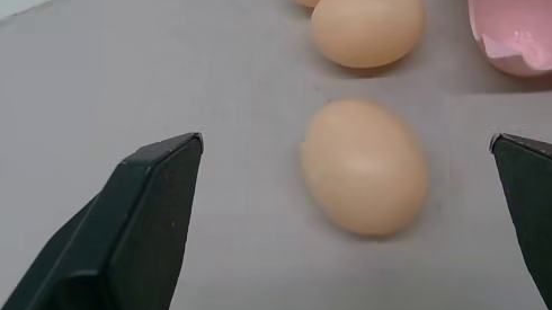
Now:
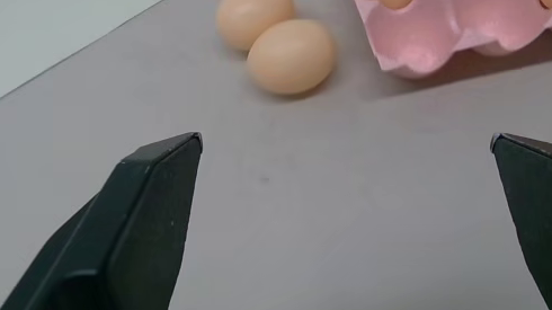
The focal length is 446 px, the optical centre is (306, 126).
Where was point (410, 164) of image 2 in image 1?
hidden
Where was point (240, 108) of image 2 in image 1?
[291, 77]
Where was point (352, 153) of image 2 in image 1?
[427, 158]
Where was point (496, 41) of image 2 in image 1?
out of view
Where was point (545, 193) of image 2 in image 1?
on the gripper
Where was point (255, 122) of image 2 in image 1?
[307, 96]
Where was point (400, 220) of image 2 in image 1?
[484, 260]
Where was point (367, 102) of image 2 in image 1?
[454, 96]
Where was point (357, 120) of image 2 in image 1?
[439, 116]
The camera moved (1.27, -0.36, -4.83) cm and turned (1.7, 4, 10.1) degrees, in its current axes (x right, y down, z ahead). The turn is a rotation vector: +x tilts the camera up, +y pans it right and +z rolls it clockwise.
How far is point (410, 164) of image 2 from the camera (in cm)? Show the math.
Same point in image 1: hidden, so can't triangulate
Depth by eye ≈ 20.4 cm
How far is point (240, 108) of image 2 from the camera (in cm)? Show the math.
Same point in image 1: (291, 77)
Lens distortion: small
Corrected for the turn = (291, 77) rotated by (-1.7, -4, -10.1) degrees = (253, 96)
Disparity in x = 253 - 240 = 13 px
Pixels from centre = 253 - 306 = -53 px
Depth = (focal length · move right - pixels from centre · move ahead) / disparity = (446 · 1.27 - (-53) · (-4.83)) / 13 = (566.42 - 255.99) / 13 = 310.43 / 13 = 23.9 cm
